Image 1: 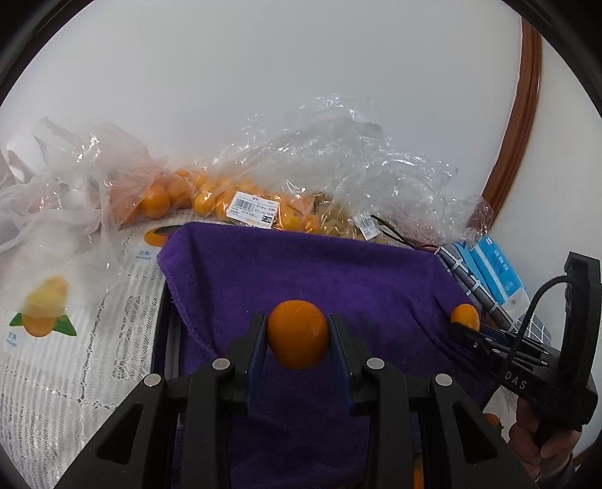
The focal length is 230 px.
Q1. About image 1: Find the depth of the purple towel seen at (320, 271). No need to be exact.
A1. 244 mm

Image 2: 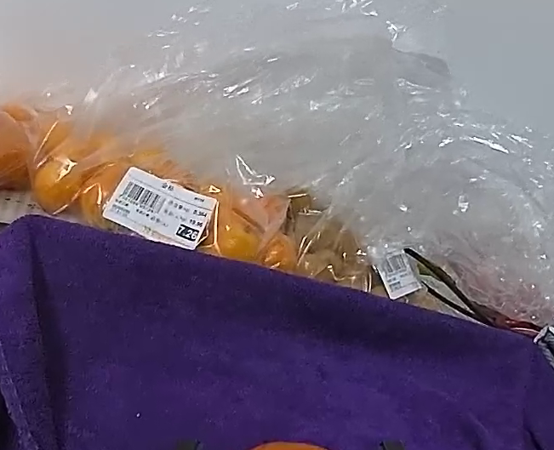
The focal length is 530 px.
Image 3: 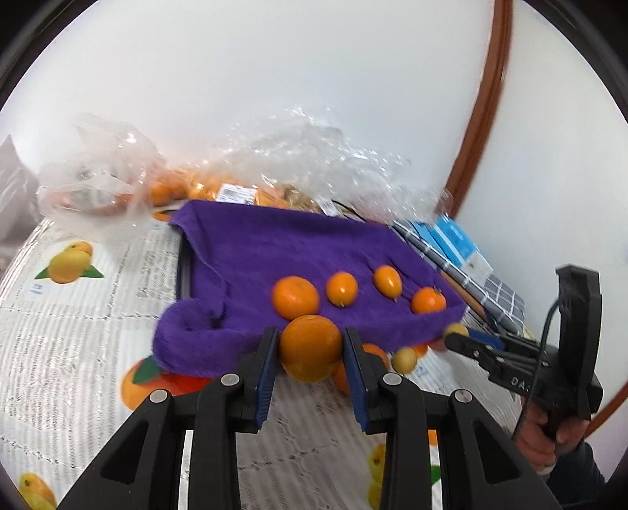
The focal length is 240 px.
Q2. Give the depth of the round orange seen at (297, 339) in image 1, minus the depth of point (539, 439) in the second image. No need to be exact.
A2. -170 mm

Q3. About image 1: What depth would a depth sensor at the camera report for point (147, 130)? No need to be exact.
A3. 251 mm

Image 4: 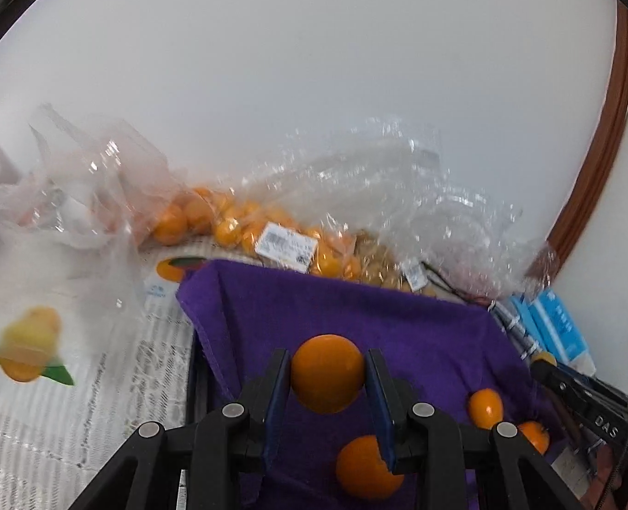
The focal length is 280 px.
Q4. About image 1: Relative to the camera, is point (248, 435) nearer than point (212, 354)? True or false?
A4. True

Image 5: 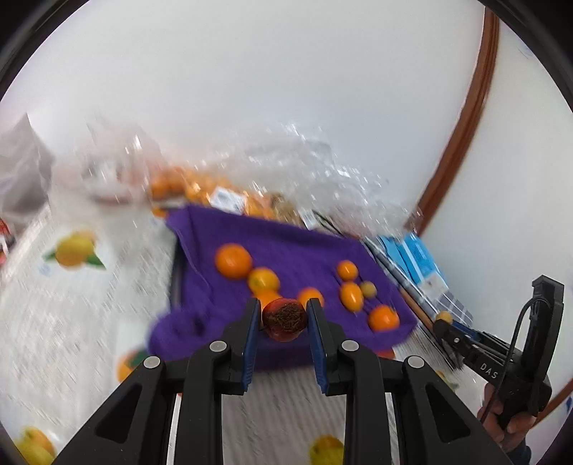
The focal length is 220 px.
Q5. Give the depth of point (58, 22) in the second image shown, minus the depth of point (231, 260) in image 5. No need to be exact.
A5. 81 mm

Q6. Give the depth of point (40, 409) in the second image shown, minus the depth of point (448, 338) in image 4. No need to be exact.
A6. -132 mm

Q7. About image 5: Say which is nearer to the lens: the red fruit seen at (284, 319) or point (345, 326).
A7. The red fruit seen at (284, 319)

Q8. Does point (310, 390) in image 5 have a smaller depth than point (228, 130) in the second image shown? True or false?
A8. True

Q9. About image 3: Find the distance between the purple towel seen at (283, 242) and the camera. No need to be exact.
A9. 316 mm

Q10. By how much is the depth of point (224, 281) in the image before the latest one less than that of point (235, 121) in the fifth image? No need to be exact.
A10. 168 mm

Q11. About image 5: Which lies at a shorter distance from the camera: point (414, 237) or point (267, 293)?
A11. Point (267, 293)

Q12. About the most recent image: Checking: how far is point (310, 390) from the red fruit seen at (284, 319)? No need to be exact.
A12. 126 mm

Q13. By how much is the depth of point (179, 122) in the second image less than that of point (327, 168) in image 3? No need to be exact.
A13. 109 mm

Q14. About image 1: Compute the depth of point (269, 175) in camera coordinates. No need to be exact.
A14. 298 mm

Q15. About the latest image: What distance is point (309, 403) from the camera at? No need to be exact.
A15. 167 mm

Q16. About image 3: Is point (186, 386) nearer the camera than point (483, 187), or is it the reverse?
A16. Point (186, 386)

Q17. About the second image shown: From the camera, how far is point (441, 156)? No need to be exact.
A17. 411 mm

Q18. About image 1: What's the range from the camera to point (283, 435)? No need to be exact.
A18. 107 mm

